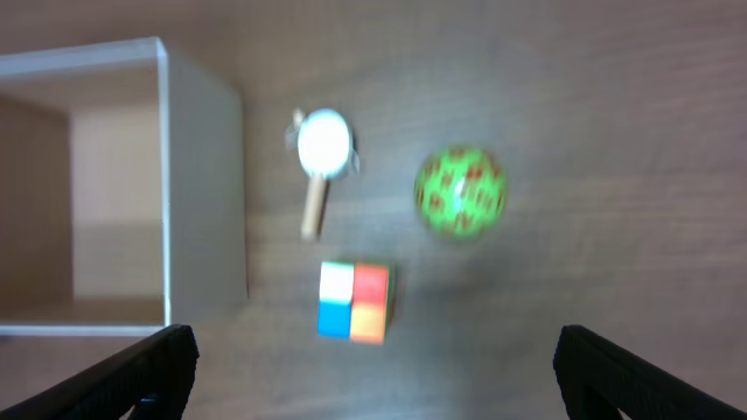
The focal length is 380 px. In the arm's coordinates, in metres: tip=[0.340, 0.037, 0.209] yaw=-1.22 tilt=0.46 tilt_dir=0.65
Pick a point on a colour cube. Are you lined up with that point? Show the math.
Colour cube: pixel (356, 287)
Where the gripper would land: (409, 254)
Error right in the image: about -0.036 m
Error up in the image: about -0.020 m
Image right, in the arm's axes = (cos(yaw), sin(yaw)) = (cos(-1.22), sin(-1.22)) = (0.344, -0.939)
Image up, in the arm's axes = (-sin(yaw), cos(yaw)) = (0.939, 0.344)
Move = error right * image right + error up * image up = -0.036 * (0.344, -0.939) + (-0.020) * (0.939, 0.344) = (-0.031, 0.027) m
New position = tip + move = (0.340, 0.037) + (-0.031, 0.027) = (0.309, 0.064) m
Distance to move = sqrt((-0.031)^2 + 0.027^2) = 0.041 m
Lined up (within 0.02 m)? 0.041 >= 0.02, so no
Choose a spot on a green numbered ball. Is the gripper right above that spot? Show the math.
Green numbered ball: pixel (460, 182)
Where the gripper would land: (409, 254)
Error right in the image: about 0.035 m
Error up in the image: about 0.054 m
Image right, in the arm's axes = (cos(yaw), sin(yaw)) = (cos(-1.22), sin(-1.22)) = (0.344, -0.939)
Image up, in the arm's axes = (-sin(yaw), cos(yaw)) = (0.939, 0.344)
Move = error right * image right + error up * image up = 0.035 * (0.344, -0.939) + 0.054 * (0.939, 0.344) = (0.063, -0.014) m
New position = tip + move = (0.340, 0.037) + (0.063, -0.014) = (0.403, 0.023) m
Distance to move = sqrt(0.063^2 + (-0.014)^2) = 0.065 m
Lined up (within 0.02 m)? 0.065 >= 0.02, so no
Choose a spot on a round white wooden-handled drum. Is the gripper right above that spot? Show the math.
Round white wooden-handled drum: pixel (325, 139)
Where the gripper would land: (409, 254)
Error right in the image: about -0.071 m
Error up in the image: about 0.094 m
Image right, in the arm's axes = (cos(yaw), sin(yaw)) = (cos(-1.22), sin(-1.22)) = (0.344, -0.939)
Image up, in the arm's axes = (-sin(yaw), cos(yaw)) = (0.939, 0.344)
Move = error right * image right + error up * image up = -0.071 * (0.344, -0.939) + 0.094 * (0.939, 0.344) = (0.064, 0.099) m
New position = tip + move = (0.340, 0.037) + (0.064, 0.099) = (0.404, 0.136) m
Distance to move = sqrt(0.064^2 + 0.099^2) = 0.118 m
Lined up (within 0.02 m)? 0.118 >= 0.02, so no
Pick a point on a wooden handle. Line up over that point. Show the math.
Wooden handle: pixel (318, 182)
Where the gripper would land: (409, 254)
Error right in the image: about -0.076 m
Error up in the image: about 0.059 m
Image right, in the arm's axes = (cos(yaw), sin(yaw)) = (cos(-1.22), sin(-1.22)) = (0.344, -0.939)
Image up, in the arm's axes = (-sin(yaw), cos(yaw)) = (0.939, 0.344)
Move = error right * image right + error up * image up = -0.076 * (0.344, -0.939) + 0.059 * (0.939, 0.344) = (0.029, 0.092) m
New position = tip + move = (0.340, 0.037) + (0.029, 0.092) = (0.369, 0.129) m
Distance to move = sqrt(0.029^2 + 0.092^2) = 0.096 m
Already lined up (within 0.02 m)? 0.096 >= 0.02, so no
